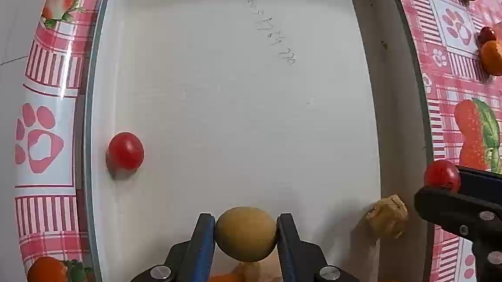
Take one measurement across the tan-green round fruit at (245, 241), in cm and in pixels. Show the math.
Physical size ~ 2.4 cm
Endpoints: (245, 206), (245, 261)
Size in pixels = 261 - 206 = 55 px
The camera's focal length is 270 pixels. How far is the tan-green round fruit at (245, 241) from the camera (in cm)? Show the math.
Depth = focal length * physical size / size in pixels = 270 * 2.4 / 55 = 11.8 cm
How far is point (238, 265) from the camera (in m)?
0.162
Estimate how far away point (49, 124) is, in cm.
14.8
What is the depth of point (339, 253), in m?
0.171
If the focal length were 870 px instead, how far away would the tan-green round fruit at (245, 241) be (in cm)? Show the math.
Depth = focal length * physical size / size in pixels = 870 * 2.4 / 55 = 38.0 cm
